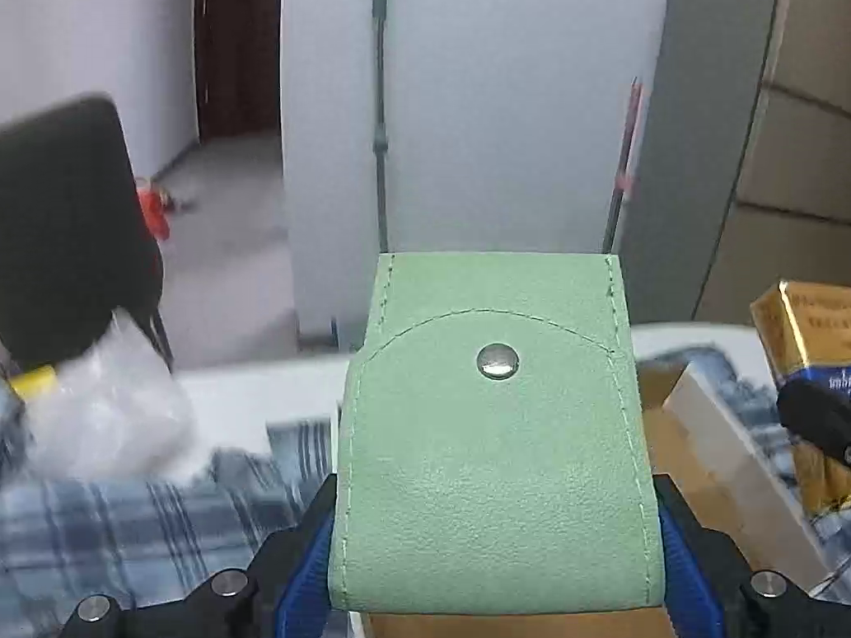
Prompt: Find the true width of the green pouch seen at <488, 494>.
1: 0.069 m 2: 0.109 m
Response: 1: 0.069 m

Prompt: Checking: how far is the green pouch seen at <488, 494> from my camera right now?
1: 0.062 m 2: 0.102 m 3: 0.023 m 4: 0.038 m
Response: 2: 0.102 m

